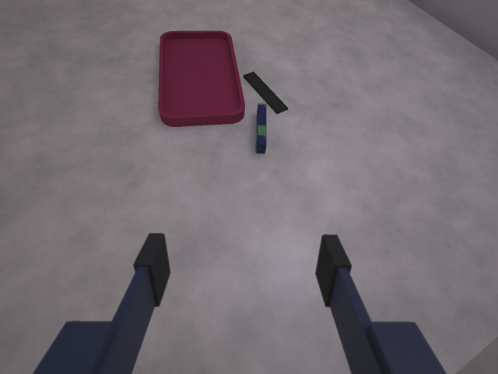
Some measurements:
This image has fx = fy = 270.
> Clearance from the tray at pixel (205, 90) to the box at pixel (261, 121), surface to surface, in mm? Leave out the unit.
18
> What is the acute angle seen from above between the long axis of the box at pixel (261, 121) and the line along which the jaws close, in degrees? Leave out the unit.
88
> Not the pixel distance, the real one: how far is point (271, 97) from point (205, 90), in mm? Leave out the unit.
103
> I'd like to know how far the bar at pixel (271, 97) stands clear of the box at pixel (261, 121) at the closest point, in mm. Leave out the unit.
15
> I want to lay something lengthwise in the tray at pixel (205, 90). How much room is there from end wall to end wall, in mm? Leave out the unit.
202
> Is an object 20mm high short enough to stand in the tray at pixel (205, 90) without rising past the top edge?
No
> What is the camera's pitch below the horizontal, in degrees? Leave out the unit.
58
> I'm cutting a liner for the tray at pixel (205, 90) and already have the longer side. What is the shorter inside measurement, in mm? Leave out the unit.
112
